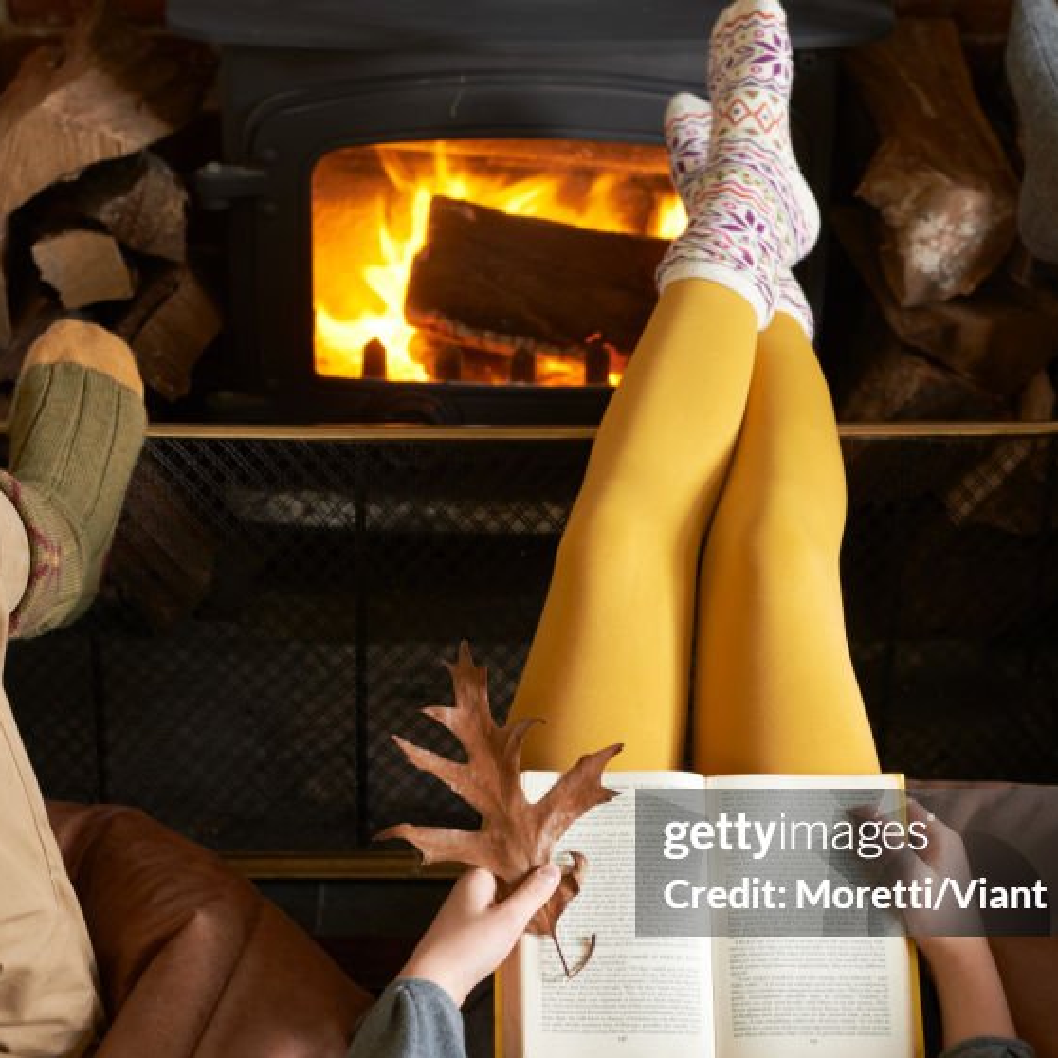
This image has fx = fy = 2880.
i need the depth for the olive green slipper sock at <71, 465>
Approx. 2.15 m
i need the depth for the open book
Approx. 1.84 m
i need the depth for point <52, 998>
Approx. 1.88 m
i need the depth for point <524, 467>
Approx. 2.29 m
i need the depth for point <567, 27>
Approx. 2.46 m
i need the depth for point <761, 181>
Approx. 2.30 m
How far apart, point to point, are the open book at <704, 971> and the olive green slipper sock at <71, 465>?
Approx. 0.64 m
